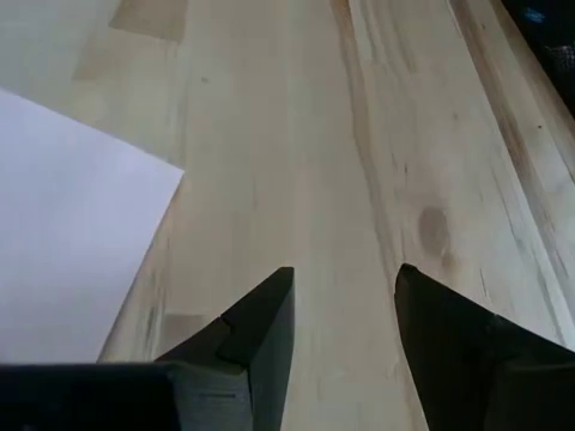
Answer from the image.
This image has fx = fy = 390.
What's the camera's distance to pixel column 442, row 332?
(A) 7 cm
(B) 12 cm
(C) 5 cm
(D) 19 cm
(A) 7 cm
How far back from pixel column 182, row 278 is pixel column 191, row 85 along the optical axis?
(A) 9 cm
(B) 2 cm
(C) 20 cm
(D) 4 cm
(D) 4 cm
Of the two, pixel column 246, row 47 and pixel column 473, row 308, which one is farther back?
(A) pixel column 246, row 47
(B) pixel column 473, row 308
(A) pixel column 246, row 47
